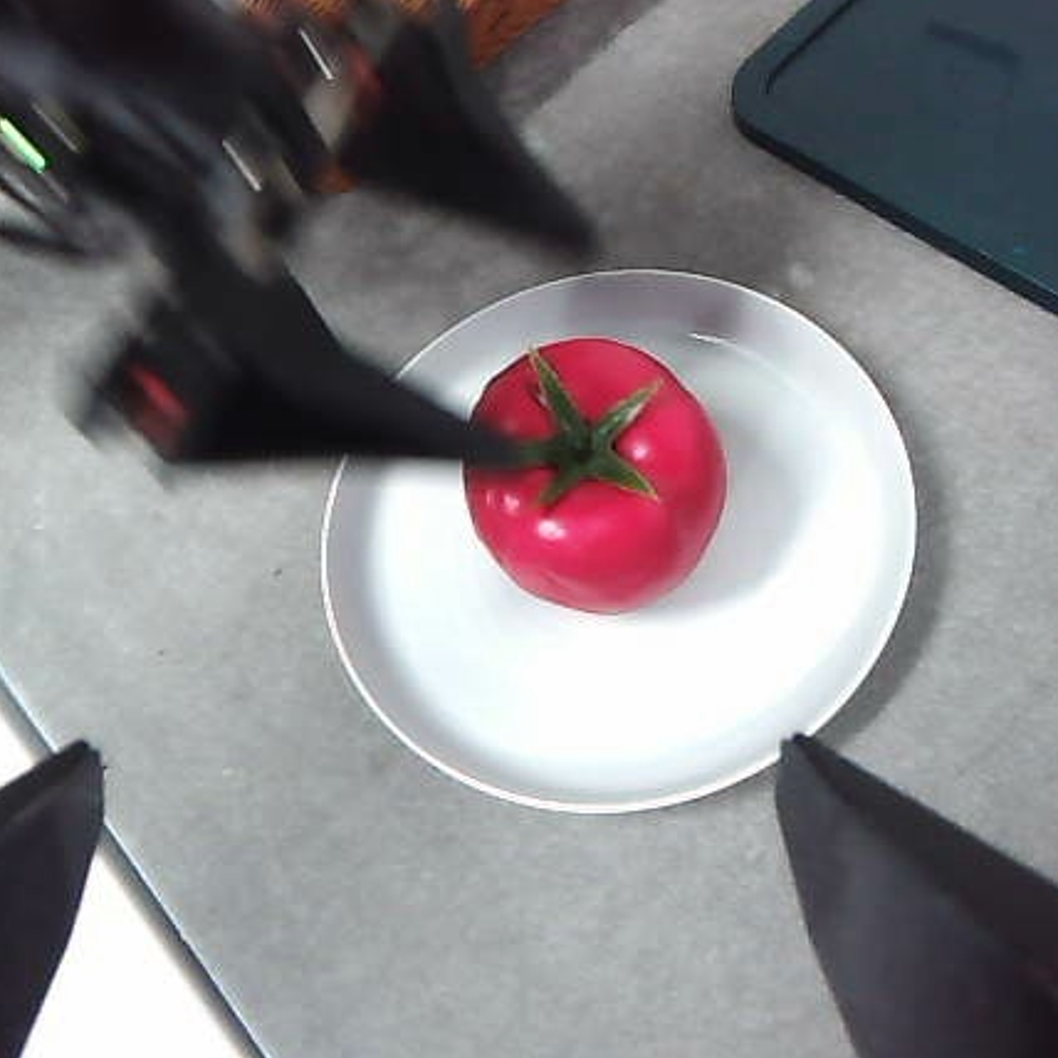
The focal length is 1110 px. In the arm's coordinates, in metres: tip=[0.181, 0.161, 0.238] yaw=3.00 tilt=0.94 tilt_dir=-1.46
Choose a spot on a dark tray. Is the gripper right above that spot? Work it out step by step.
Dark tray: pixel (999, 77)
Where the gripper would land: (695, 1005)
Offset right in the picture ≈ 0.138 m
Offset up in the picture ≈ 0.290 m
Picture right, in the arm's axes = (cos(yaw), sin(yaw)) = (cos(3.00), sin(3.00)) = (-0.990, 0.141)
Picture up, in the arm's axes = (-sin(yaw), cos(yaw)) = (-0.141, -0.990)
Move = offset right × picture right + offset up × picture up = 0.138 × (-0.990, 0.141) + 0.290 × (-0.141, -0.990) = (-0.178, -0.268) m
New position = tip + move = (0.181, 0.161) + (-0.178, -0.268) = (0.003, -0.107) m
Distance to move = √((-0.178)² + (-0.268)²) = 0.322 m
Lined up (within 0.02 m)? 0.322 ≥ 0.02, so no
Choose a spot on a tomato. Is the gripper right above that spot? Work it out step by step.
Tomato: pixel (604, 520)
Where the gripper would land: (695, 1005)
Offset right in the picture ≈ -0.003 m
Offset up in the picture ≈ 0.111 m
Picture right, in the arm's axes = (cos(yaw), sin(yaw)) = (cos(3.00), sin(3.00)) = (-0.990, 0.141)
Picture up, in the arm's axes = (-sin(yaw), cos(yaw)) = (-0.141, -0.990)
Move = offset right × picture right + offset up × picture up = -0.003 × (-0.990, 0.141) + 0.111 × (-0.141, -0.990) = (-0.013, -0.110) m
New position = tip + move = (0.181, 0.161) + (-0.013, -0.110) = (0.168, 0.051) m
Distance to move = √((-0.013)² + (-0.110)²) = 0.111 m
Lined up (within 0.02 m)? 0.111 ≥ 0.02, so no
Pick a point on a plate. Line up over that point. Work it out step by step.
Plate: pixel (559, 708)
Where the gripper would land: (695, 1005)
Offset right in the picture ≈ -0.031 m
Offset up in the picture ≈ 0.082 m
Picture right, in the arm's axes = (cos(yaw), sin(yaw)) = (cos(3.00), sin(3.00)) = (-0.990, 0.141)
Picture up, in the arm's axes = (-sin(yaw), cos(yaw)) = (-0.141, -0.990)
Move = offset right × picture right + offset up × picture up = -0.031 × (-0.990, 0.141) + 0.082 × (-0.141, -0.990) = (0.019, -0.086) m
New position = tip + move = (0.181, 0.161) + (0.019, -0.086) = (0.200, 0.075) m
Distance to move = √(0.019² + (-0.086)²) = 0.088 m
Lined up before the move (within 0.02 m)? 0.088 ≥ 0.02, so no
